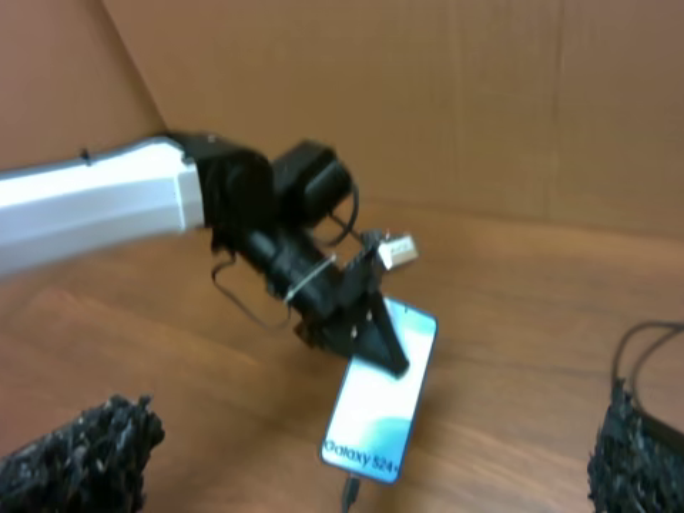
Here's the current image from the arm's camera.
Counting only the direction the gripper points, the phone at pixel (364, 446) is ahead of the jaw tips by 8.8 inches.
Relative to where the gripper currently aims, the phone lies 0.5 inches to the left and 9.8 inches down.
